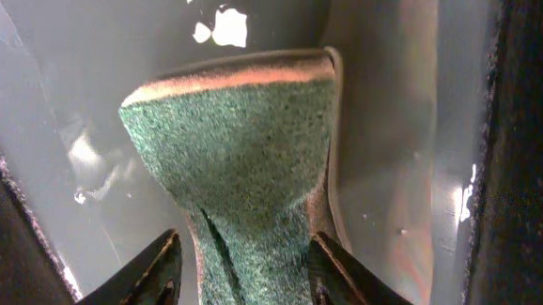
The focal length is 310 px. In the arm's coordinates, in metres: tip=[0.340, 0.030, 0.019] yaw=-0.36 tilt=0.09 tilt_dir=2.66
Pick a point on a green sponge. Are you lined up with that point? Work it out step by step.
Green sponge: pixel (228, 122)
Where the gripper would land: (242, 246)
Error right in the image ≈ -0.003 m
Error up in the image ≈ 0.044 m
Image right, in the arm's axes = (cos(yaw), sin(yaw)) = (cos(-0.36), sin(-0.36)) = (0.936, -0.352)
Image up, in the arm's axes = (-sin(yaw), cos(yaw)) = (0.352, 0.936)
Move = error right × image right + error up × image up = -0.003 × (0.936, -0.352) + 0.044 × (0.352, 0.936) = (0.013, 0.042) m
New position = tip + move = (0.340, 0.030) + (0.013, 0.042) = (0.353, 0.072) m
Distance to move = √(0.013² + 0.042²) = 0.044 m
Lined up (within 0.02 m)? 0.044 ≥ 0.02, so no
